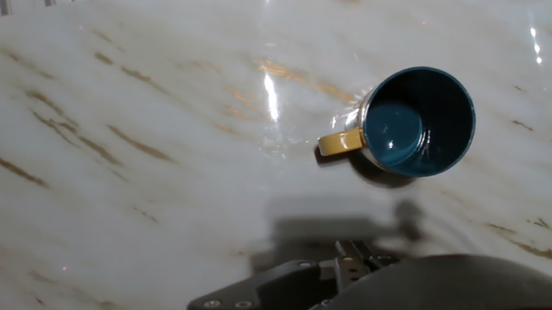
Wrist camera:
1. Depth estimate for the spot at pixel 211,127, please. Report lengths in centimeters. Answer in JSON.
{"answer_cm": 40.8}
2. Camera distance of the spot at pixel 103,164? Report lengths in centimeters. Answer in JSON.
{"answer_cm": 40.9}
3. depth of the spot at pixel 103,126
Report lengths in centimeters. Answer in JSON.
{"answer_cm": 40.9}
4. Depth reading at the spot at pixel 327,113? Report lengths in centimeters. Answer in JSON.
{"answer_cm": 40.8}
